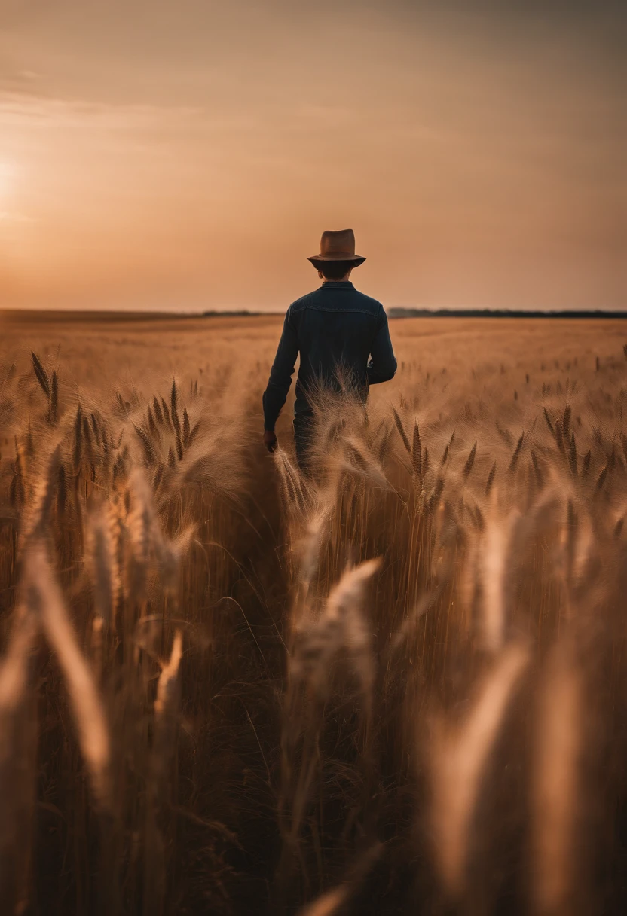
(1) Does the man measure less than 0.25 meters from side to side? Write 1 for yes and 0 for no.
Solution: 0
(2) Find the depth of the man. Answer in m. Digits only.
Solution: 4.17
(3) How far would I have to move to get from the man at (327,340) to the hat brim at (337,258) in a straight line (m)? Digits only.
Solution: 0.40
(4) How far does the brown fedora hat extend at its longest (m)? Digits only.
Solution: 0.27
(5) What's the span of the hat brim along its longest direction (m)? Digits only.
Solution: 0.27
